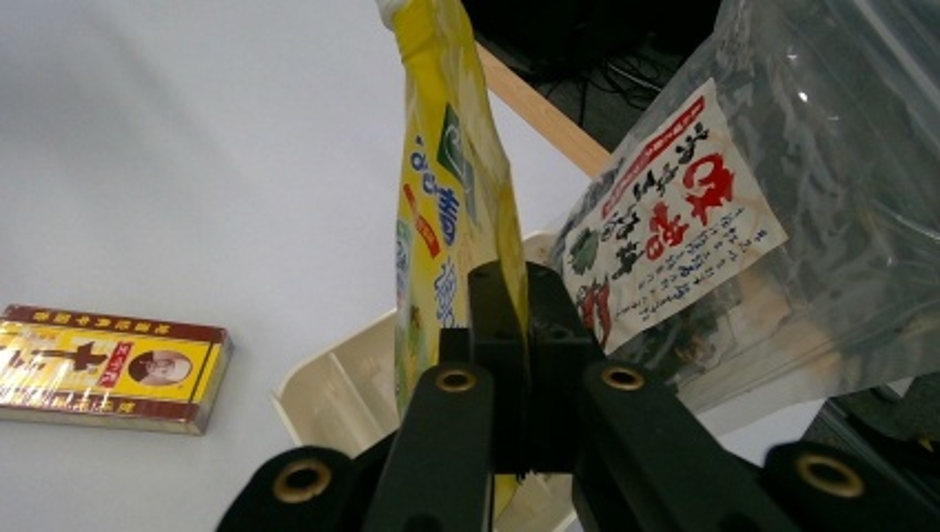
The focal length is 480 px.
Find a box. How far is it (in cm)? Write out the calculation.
Location: (118, 371)
Edges: (108, 427), (117, 319)
Size in pixels = √((117 − 108)² + (427 − 319)²) = 108 px
Actual size ≈ 6.2 cm
Distance = focal length × actual size ÷ size in pixels = 480 × 6.2 ÷ 108 = 27.6 cm
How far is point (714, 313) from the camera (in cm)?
17.8
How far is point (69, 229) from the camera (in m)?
0.335
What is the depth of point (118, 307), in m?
0.311
